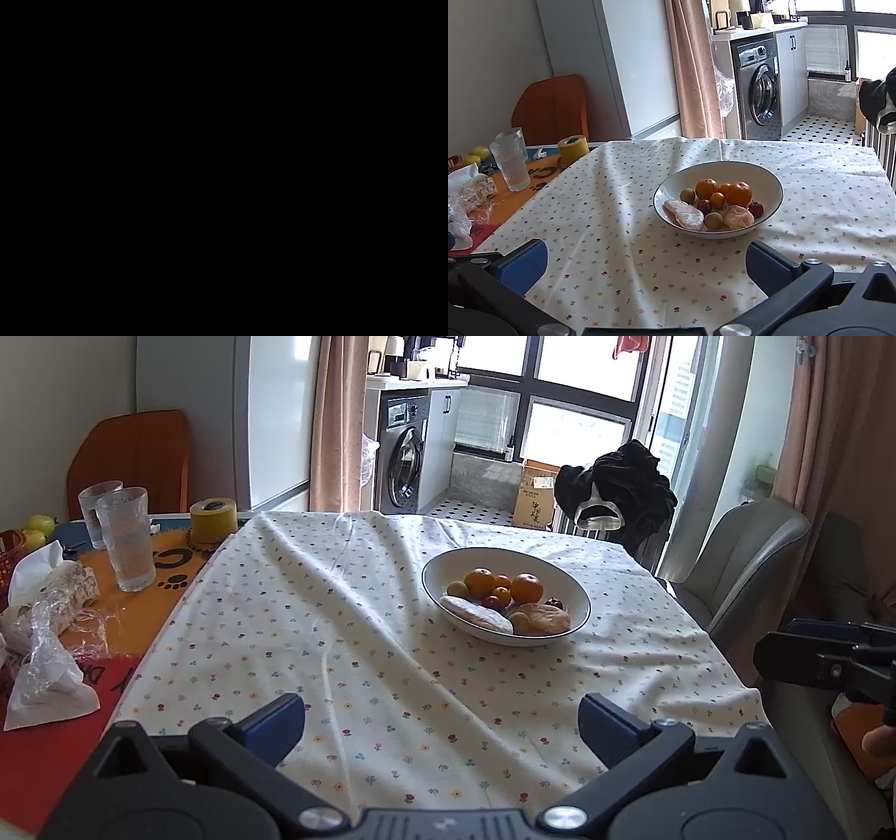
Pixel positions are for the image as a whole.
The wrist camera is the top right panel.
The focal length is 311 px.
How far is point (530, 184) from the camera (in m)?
0.75
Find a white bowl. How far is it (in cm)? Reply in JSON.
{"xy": [769, 180], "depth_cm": 48.8}
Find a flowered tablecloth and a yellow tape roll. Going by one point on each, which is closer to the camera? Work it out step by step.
Flowered tablecloth: pixel (619, 226), depth ≈ 49.5 cm
Yellow tape roll: pixel (574, 150), depth ≈ 80.2 cm
Comparison: 49.5 < 80.2
Closer: flowered tablecloth
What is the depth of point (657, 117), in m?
1.43
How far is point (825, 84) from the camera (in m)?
2.53
